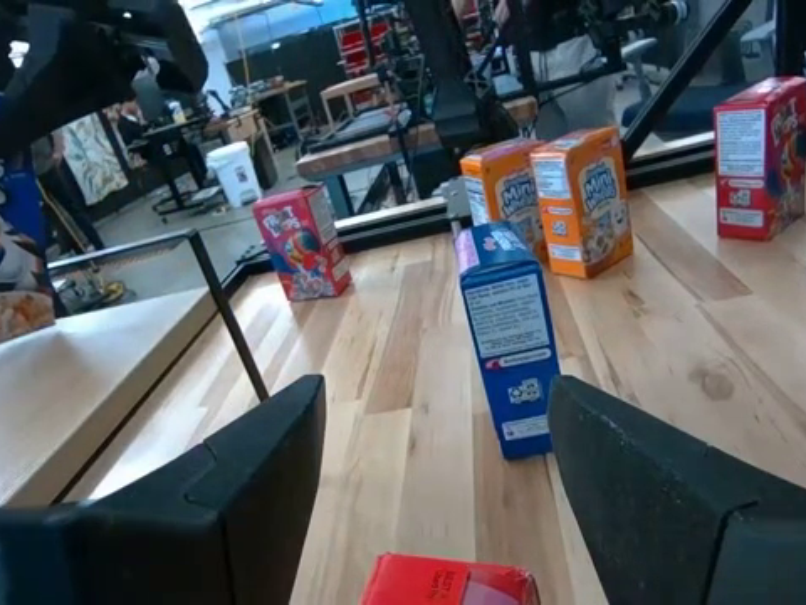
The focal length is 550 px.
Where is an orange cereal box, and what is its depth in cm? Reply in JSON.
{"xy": [580, 173], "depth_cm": 47.1}
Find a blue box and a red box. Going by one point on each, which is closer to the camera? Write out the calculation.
Blue box: at (501, 279), depth ≈ 27.5 cm
Red box: at (763, 118), depth ≈ 43.4 cm
Depths: 27.5 < 43.4
Closer to the camera: blue box
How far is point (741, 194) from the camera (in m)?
0.474
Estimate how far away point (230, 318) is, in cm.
31.0
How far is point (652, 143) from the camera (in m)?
0.750
